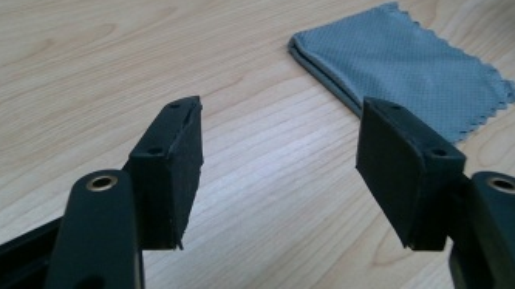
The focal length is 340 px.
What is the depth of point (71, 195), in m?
0.063
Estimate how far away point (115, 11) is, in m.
0.257
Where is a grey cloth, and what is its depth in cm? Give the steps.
Location: (370, 54)
Edges: (325, 25), (478, 125)
Size in the image = √((478 - 325)² + (125 - 25)²) = 183 px
Physical size ≈ 12.5 cm
Depth = focal length × physical size / size in the image = 340 × 12.5 / 183 = 23.2 cm
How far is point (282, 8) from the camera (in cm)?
28.7
